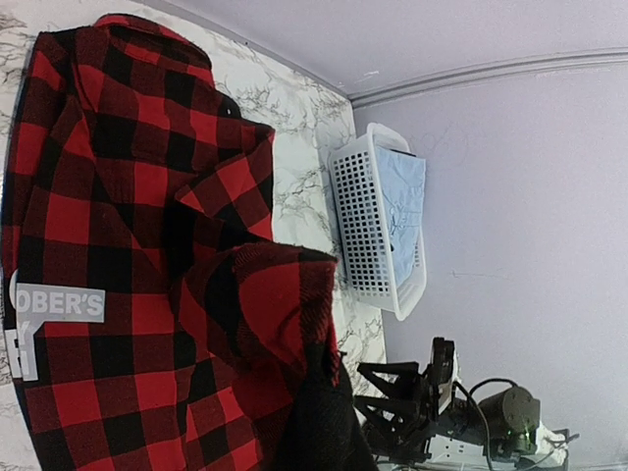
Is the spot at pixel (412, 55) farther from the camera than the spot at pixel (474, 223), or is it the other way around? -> the spot at pixel (474, 223)
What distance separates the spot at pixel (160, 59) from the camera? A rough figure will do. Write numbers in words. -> twenty-eight centimetres
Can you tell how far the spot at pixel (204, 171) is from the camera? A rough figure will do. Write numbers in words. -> thirty-four centimetres
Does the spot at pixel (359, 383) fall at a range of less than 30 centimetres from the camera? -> no
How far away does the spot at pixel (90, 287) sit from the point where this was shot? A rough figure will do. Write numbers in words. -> twenty-two centimetres
